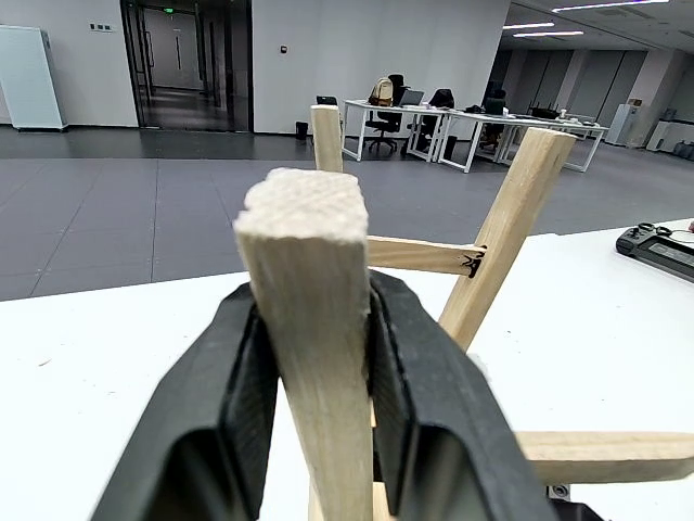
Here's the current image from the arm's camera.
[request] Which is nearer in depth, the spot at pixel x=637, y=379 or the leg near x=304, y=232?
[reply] The leg near x=304, y=232.
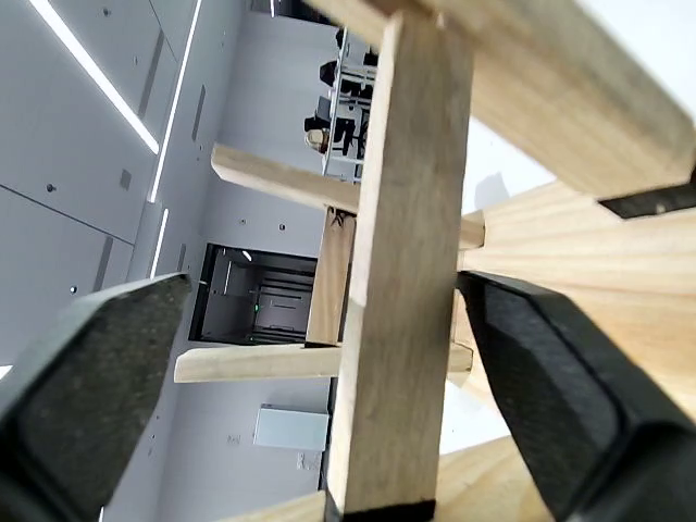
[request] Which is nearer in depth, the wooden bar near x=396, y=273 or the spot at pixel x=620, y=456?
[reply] The spot at pixel x=620, y=456.
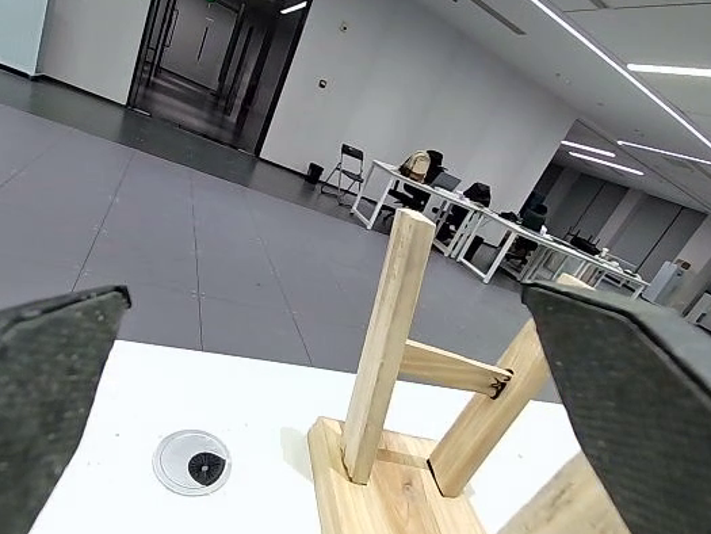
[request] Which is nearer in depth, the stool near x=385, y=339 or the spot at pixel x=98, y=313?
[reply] The spot at pixel x=98, y=313.
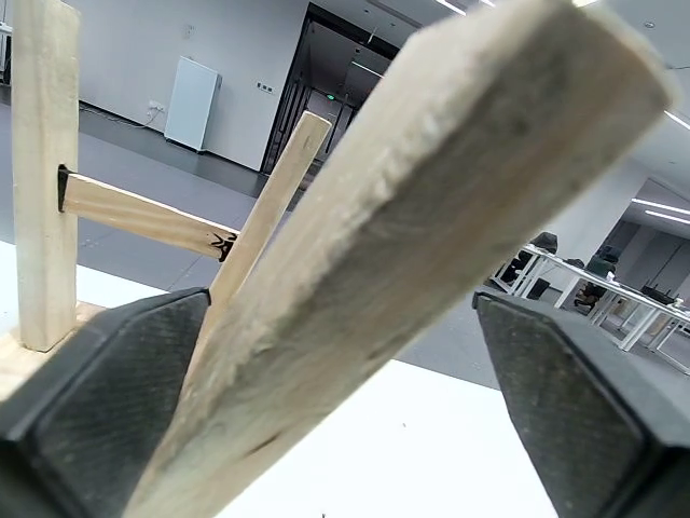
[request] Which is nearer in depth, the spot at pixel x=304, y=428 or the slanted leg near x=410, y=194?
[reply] The slanted leg near x=410, y=194.
